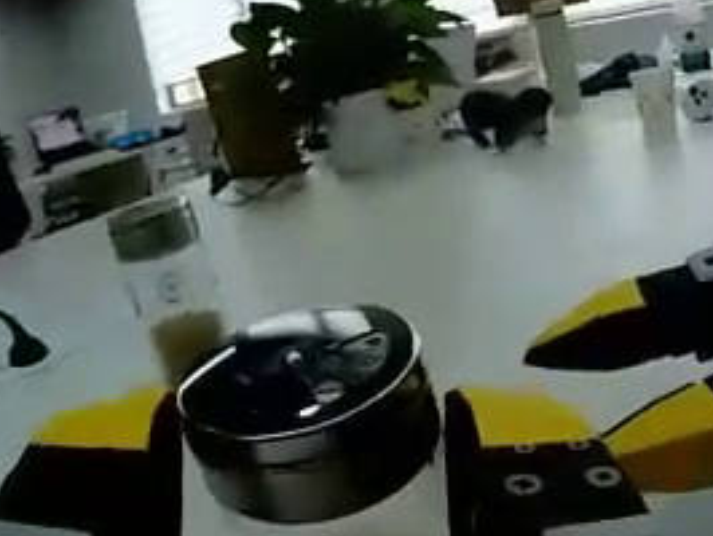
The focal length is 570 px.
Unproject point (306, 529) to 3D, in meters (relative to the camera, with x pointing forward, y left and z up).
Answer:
(0.228, 0.019, -0.116)

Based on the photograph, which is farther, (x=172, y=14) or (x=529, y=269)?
(x=172, y=14)

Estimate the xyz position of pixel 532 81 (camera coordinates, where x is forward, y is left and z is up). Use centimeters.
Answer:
(102.1, -34.9, 35.0)

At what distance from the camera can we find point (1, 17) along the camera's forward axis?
4.051 metres

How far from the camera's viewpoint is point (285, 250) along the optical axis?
0.617m

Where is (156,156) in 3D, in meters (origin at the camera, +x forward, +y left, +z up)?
(2.893, 1.088, 0.581)

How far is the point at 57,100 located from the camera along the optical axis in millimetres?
4571

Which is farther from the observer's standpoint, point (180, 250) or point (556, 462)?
point (180, 250)

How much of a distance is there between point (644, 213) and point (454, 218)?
20.2 cm

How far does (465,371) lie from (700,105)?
2.034 ft

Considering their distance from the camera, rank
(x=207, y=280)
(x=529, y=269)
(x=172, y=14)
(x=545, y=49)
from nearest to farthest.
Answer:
(x=207, y=280), (x=529, y=269), (x=545, y=49), (x=172, y=14)

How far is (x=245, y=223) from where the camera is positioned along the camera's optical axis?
2.523ft

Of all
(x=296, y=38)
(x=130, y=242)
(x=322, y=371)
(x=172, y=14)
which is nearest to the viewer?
(x=322, y=371)

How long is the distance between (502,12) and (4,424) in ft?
5.731

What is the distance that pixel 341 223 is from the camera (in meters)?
0.666

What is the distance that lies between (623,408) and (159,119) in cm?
434.1

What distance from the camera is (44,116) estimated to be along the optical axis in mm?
2822

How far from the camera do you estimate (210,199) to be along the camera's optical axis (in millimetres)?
998

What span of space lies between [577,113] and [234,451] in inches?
40.30

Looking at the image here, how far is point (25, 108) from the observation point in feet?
14.236

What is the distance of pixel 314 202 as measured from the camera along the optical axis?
2.623 ft

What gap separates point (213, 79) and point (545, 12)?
2.183 ft
